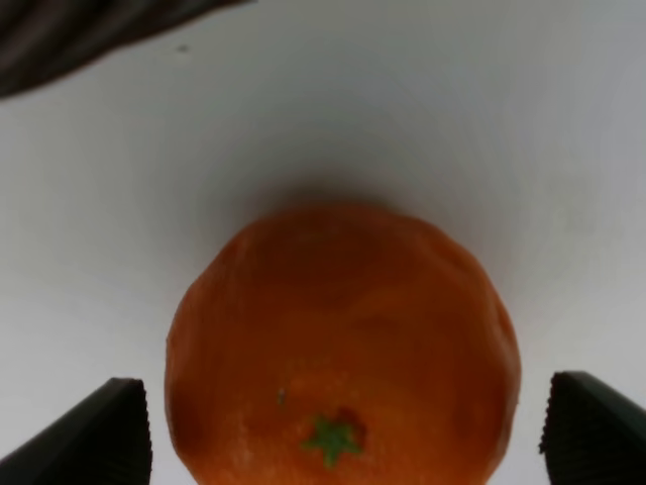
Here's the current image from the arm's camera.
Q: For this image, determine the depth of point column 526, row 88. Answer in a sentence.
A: The distance from the camera to point column 526, row 88 is 13.9 centimetres.
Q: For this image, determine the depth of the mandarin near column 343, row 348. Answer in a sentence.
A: The distance from the camera to the mandarin near column 343, row 348 is 10.6 centimetres.
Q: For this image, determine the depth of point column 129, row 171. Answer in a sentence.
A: The distance from the camera to point column 129, row 171 is 14.6 centimetres.
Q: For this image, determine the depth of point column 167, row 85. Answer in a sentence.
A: The distance from the camera to point column 167, row 85 is 14.0 centimetres.
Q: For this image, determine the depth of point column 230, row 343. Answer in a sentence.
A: The distance from the camera to point column 230, row 343 is 11.0 centimetres.
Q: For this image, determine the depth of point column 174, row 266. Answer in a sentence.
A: The distance from the camera to point column 174, row 266 is 15.4 centimetres.
